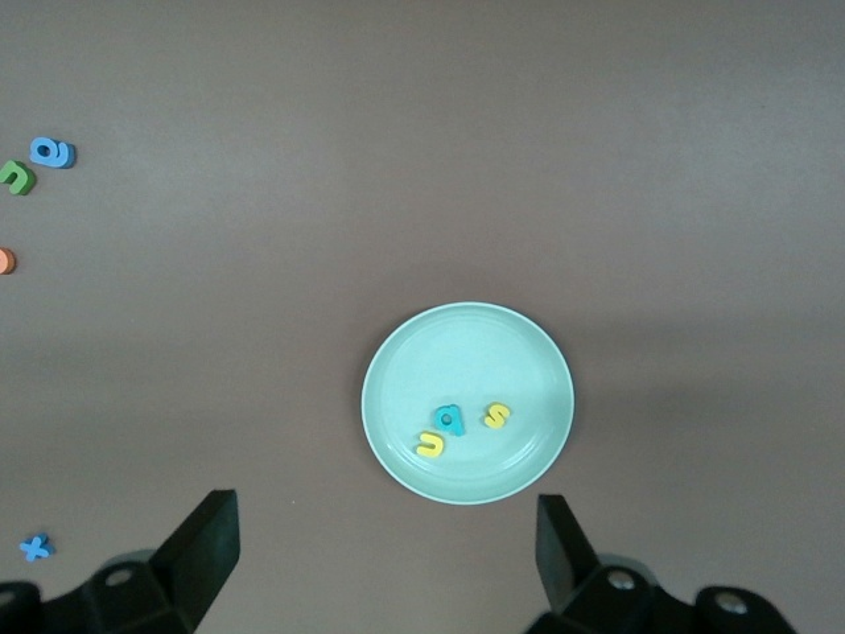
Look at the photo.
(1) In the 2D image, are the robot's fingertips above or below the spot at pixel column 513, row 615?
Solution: above
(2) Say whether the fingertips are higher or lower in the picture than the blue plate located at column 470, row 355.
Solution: lower
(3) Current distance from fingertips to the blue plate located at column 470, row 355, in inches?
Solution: 13.1
